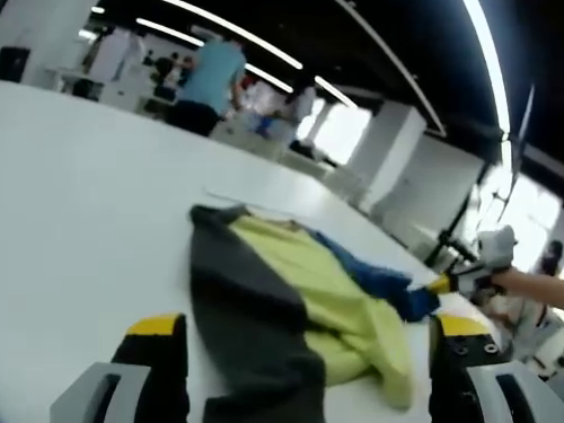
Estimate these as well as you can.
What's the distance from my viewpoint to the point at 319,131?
559.9 cm
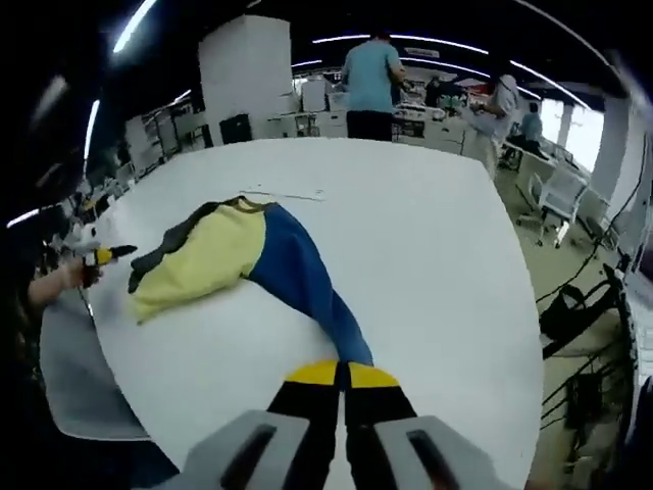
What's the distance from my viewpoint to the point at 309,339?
24.7 cm
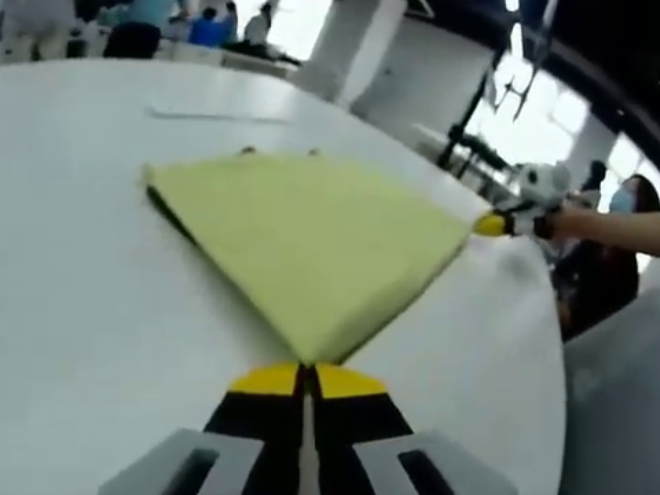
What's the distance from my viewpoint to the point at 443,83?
375.4 cm
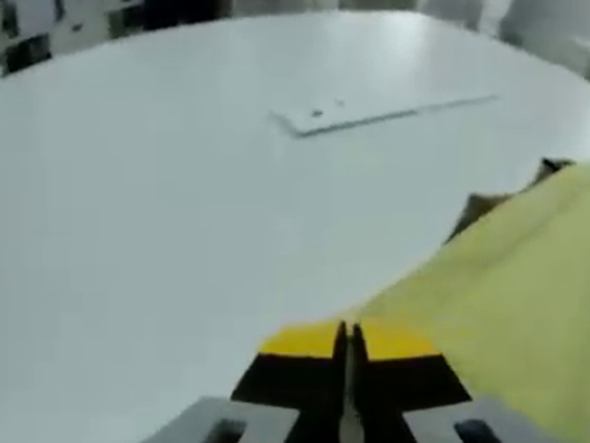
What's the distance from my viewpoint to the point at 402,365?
8.3 cm
